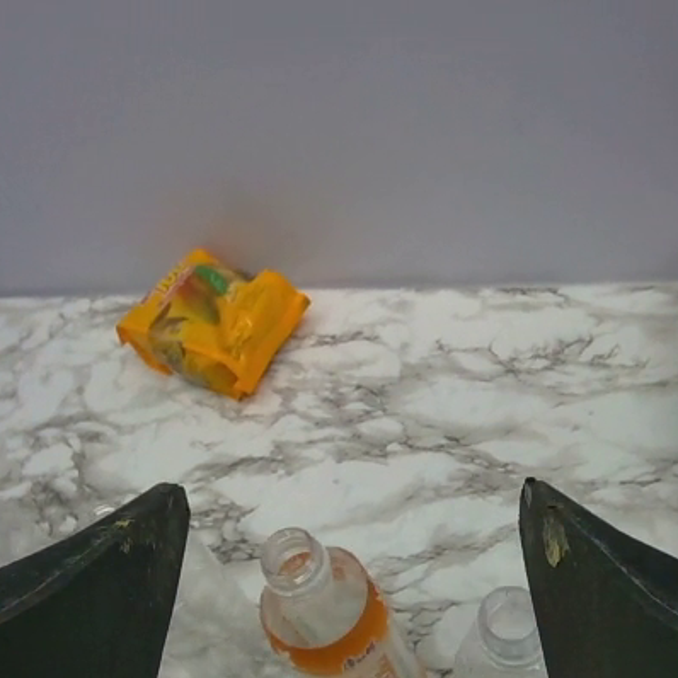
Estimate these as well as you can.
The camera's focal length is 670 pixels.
* **gripper lateral delta to the orange bottle:** 0.7 inches left
* **the orange bottle forward separation from the jaw tips along the gripper's pointing direction:** 1.8 inches
